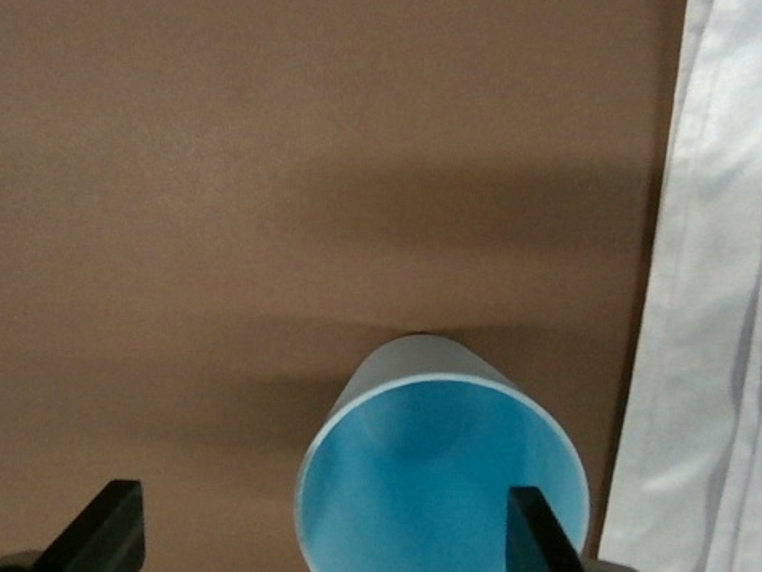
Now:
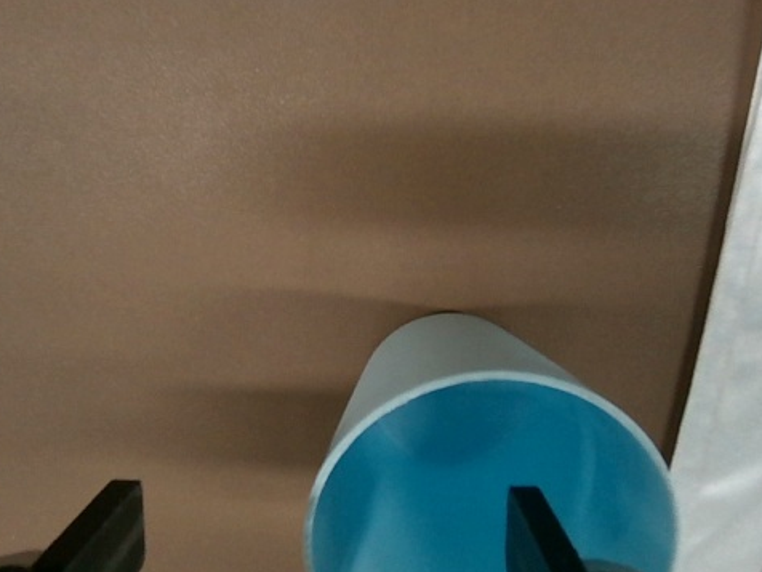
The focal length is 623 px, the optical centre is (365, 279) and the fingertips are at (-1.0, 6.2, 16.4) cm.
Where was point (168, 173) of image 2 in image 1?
[186, 220]
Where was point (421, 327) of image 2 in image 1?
[398, 345]
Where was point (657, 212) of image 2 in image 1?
[593, 247]
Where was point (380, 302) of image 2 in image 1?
[364, 324]
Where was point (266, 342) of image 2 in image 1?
[266, 358]
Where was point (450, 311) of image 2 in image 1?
[422, 333]
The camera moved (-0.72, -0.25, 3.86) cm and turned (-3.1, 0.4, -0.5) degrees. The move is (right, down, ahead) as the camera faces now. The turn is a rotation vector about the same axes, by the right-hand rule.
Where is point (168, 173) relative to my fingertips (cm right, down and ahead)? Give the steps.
Same point in image 1: (186, 220)
Lens distortion: small
Without the rotation = (186, 220) rotated by (3.1, -0.4, 0.5) degrees = (181, 184)
Disparity in x = 181 - 168 = 13 px
Pixels from centre = 181 - 365 = -184 px
Depth = (focal length × move right - pixels from centre × move ahead) / disparity = (623 × (-0.72) - (-184) × 3.86) / 13 = (-448.56 - (-710.24)) / 13 = 261.68 / 13 = 20.1 cm
Right of the camera = (x - centre x) × depth / focal length = (168 - 365) × 20.1 / 623 = -6.4 cm
Down from the camera = (y - centre y) × depth / focal length = (173 - 279) × 20.1 / 623 = -3.4 cm
Offset = (right, down, depth) - fingertips = (-6.4, -3.4, 20.1) - (-1.0, 6.2, 16.4) = (-5.4, -9.6, 3.7) cm
Between the fingers? no
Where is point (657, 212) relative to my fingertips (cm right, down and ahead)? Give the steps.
Same point in image 1: (593, 247)
Lens distortion: small
Without the rotation = (593, 247) rotated by (3.1, -0.4, 0.5) degrees = (589, 215)
Disparity in x = 589 - 657 = -68 px
Pixels from centre = 589 - 365 = 224 px
Depth = (focal length × move right - pixels from centre × move ahead) / disparity = (623 × (-0.72) - 224 × 3.86) / (-68) = (-448.56 - 864.64) / (-68) = -1313.2 / (-68) = 19.3 cm
Right of the camera = (x - centre x) × depth / focal length = (657 - 365) × 19.3 / 623 = 9.0 cm
Down from the camera = (y - centre y) × depth / focal length = (212 - 279) × 19.3 / 623 = -2.1 cm
Offset = (right, down, depth) - fingertips = (9.0, -2.1, 19.3) - (-1.0, 6.2, 16.4) = (10.0, -8.3, 2.9) cm
Between the fingers? no
